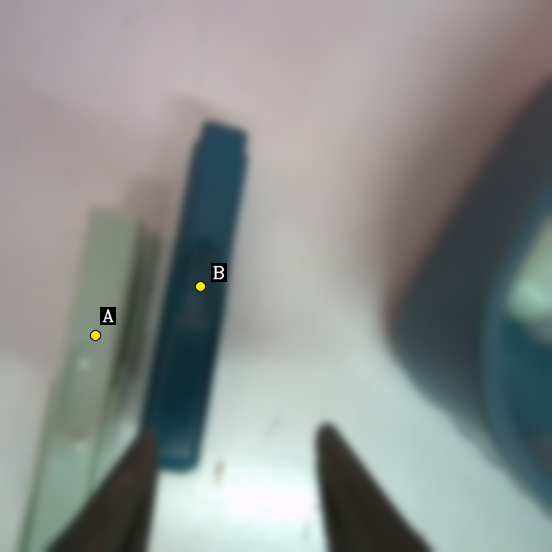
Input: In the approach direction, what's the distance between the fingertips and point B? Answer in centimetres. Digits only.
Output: 5.0
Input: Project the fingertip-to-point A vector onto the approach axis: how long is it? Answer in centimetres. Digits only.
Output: 3.3
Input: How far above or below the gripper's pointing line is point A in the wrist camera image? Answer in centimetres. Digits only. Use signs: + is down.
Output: -1.4
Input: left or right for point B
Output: left
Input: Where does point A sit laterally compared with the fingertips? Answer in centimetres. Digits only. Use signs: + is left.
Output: 5.2
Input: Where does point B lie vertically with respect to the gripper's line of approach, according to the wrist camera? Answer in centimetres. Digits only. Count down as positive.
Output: -2.5
